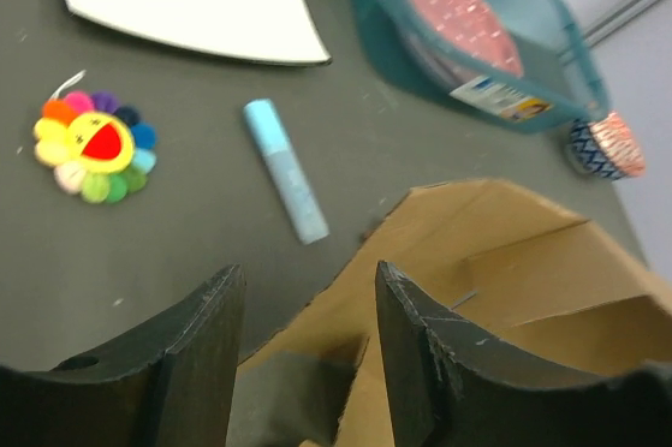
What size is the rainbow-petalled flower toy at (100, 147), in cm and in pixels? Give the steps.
Physical span ≈ 6.8 cm
Opposite edges: (35, 147), (153, 147)
Apparent span = 153 − 35 = 118 px
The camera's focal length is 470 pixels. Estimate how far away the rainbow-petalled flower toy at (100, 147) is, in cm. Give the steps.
Distance = focal length × physical span / apparent span = 470 × 6.8 / 118 = 27.1 cm
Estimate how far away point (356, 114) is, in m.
0.446
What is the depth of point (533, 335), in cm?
27.8
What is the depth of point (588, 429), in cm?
4.1
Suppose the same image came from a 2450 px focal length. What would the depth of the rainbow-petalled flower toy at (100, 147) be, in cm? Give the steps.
Distance = focal length × physical span / apparent span = 2450 × 6.8 / 118 = 141.2 cm
